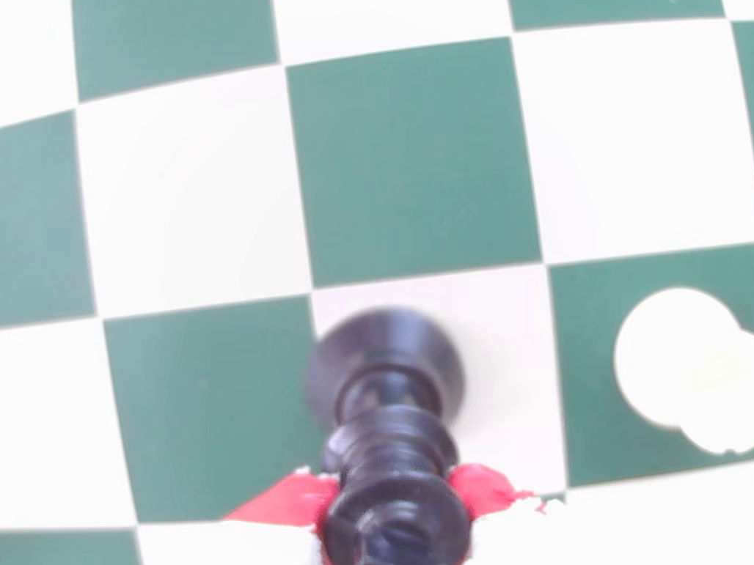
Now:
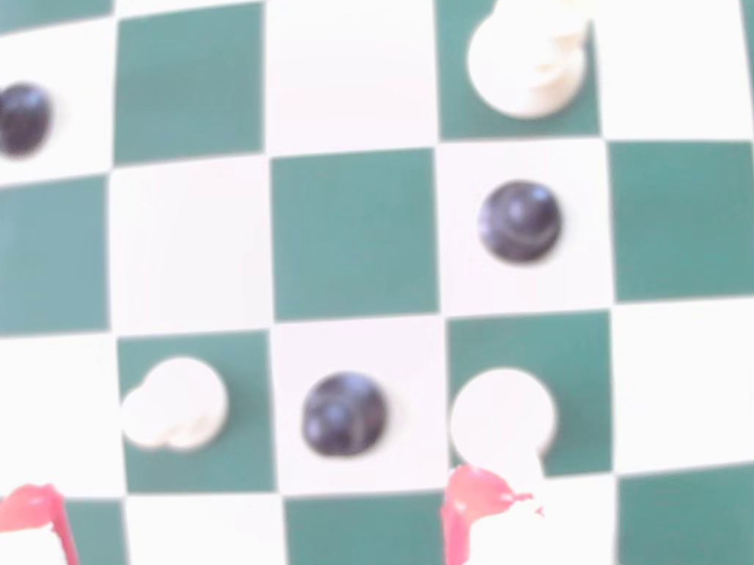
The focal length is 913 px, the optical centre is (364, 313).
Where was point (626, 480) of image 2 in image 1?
out of view
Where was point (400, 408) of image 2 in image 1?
out of view
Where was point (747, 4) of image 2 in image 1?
out of view
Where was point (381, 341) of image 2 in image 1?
out of view
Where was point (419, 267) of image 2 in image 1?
out of view
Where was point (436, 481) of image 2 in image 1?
out of view
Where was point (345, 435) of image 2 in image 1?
out of view
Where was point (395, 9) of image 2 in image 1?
[743, 493]
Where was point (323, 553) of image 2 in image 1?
out of view
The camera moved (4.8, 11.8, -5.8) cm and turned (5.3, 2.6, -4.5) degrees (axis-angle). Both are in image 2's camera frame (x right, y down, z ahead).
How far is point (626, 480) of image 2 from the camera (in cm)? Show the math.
In image 1: out of view, so can't triangulate
Depth ≈ 19.3 cm
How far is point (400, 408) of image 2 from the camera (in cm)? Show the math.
In image 1: out of view, so can't triangulate
Depth ≈ 19.7 cm
